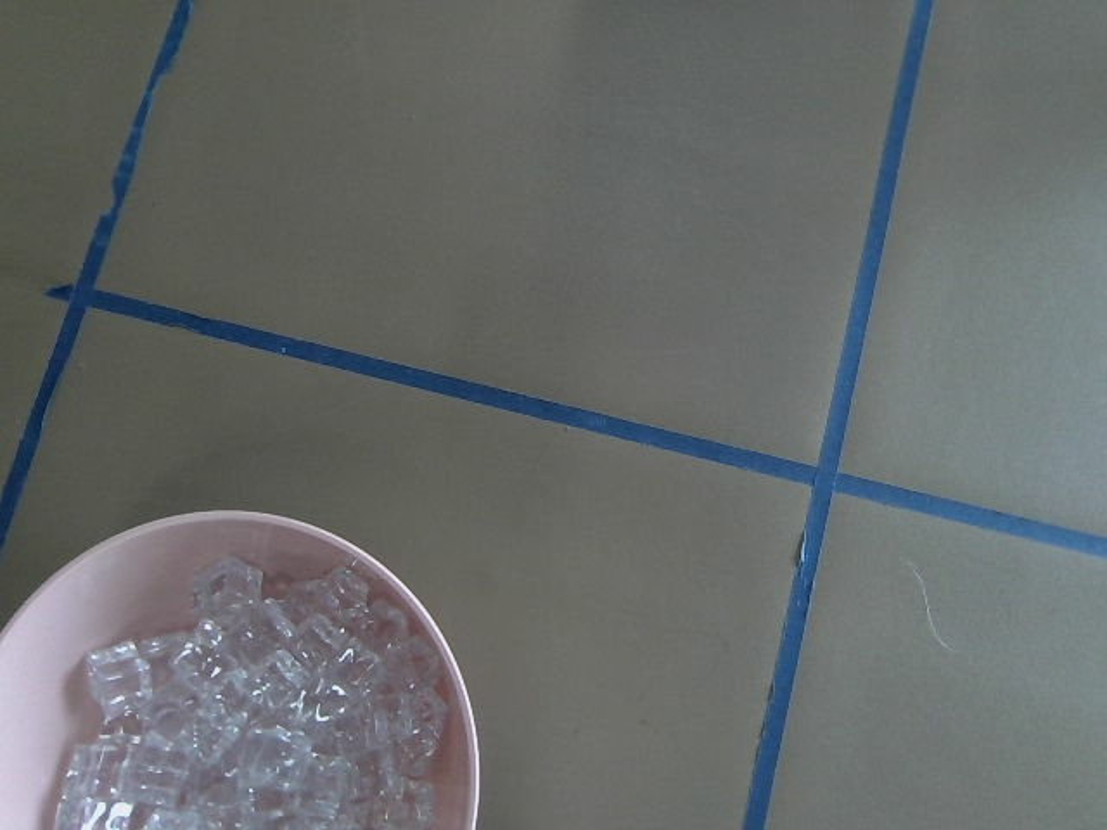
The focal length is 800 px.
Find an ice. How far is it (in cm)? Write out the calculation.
Position in the image: (121, 687)
Edges: (109, 648), (131, 713)
Size in pixels = √((131 - 109)² + (713 - 648)²) = 69 px
True size ≈ 3.0 cm
Depth = focal length × true size / size in pixels = 800 × 3.0 / 69 = 34.8 cm
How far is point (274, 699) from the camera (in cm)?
35.4
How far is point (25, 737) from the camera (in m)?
0.33
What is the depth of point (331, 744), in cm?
35.2
